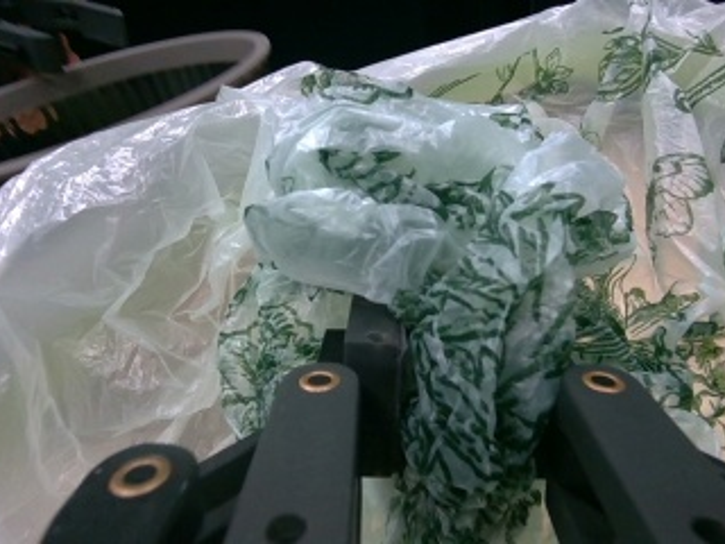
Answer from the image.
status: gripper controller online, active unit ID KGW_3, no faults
> Compared to the spot at x=510, y=298, how much farther from the lens is the spot at x=270, y=368?
0.023 m.
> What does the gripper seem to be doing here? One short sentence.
It seems to be grasping a crumpled, green-patterned plastic bag.
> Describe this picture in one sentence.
A black gripper is around a bunched-up, translucent plastic bag with dark green leafy prints, with more clear plastic spread behind it and a rounded rim at the upper left.
> Find the distance between the spot at x=601, y=404 and the camera.
0.065 m.
> Depth to the bag at x=456, y=295, please.
0.075 m.
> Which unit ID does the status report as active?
KGW_3
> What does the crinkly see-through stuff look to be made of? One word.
Plastic
> Compute the norm of the vector from the bag at x=456, y=295 to the spot at x=558, y=282.
0.016 m.
